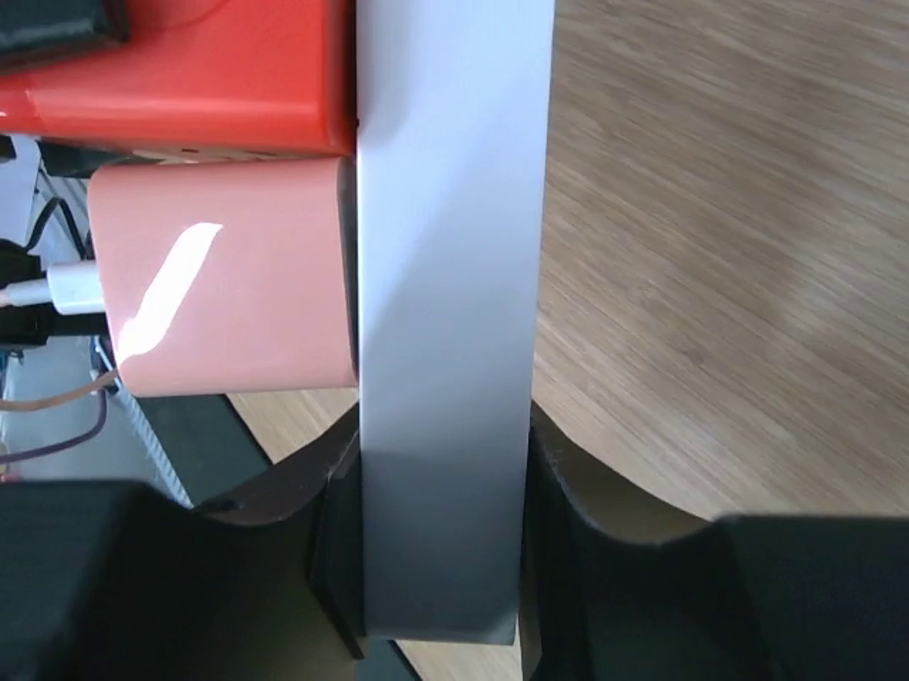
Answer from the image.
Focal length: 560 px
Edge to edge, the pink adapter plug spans 44mm.
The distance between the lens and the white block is 94mm.
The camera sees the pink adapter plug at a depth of 95mm.
